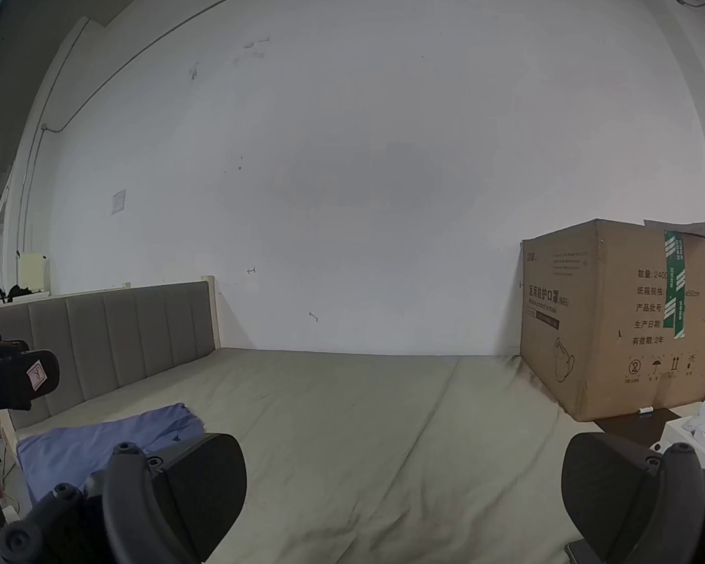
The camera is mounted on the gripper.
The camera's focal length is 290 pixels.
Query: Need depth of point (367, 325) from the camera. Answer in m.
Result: 1.231
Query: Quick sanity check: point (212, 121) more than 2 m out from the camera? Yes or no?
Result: no
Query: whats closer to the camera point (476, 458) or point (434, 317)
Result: point (476, 458)
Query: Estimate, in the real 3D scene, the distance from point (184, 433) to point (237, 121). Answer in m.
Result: 1.534
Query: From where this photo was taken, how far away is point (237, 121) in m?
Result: 1.398
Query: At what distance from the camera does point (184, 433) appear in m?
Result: 0.544
